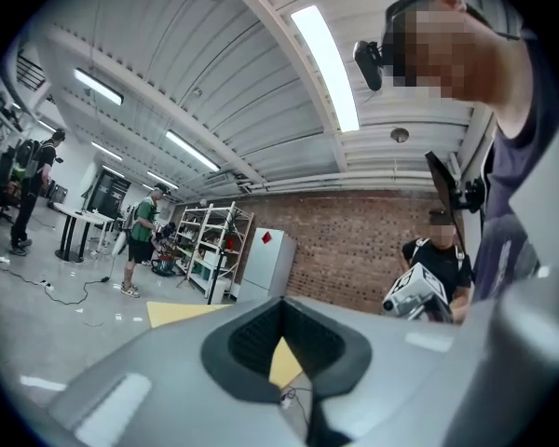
the spot at pixel <184, 317> / the spot at pixel <246, 162> distance (metres):
3.00
table (x, y):
<178, 313>
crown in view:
No.
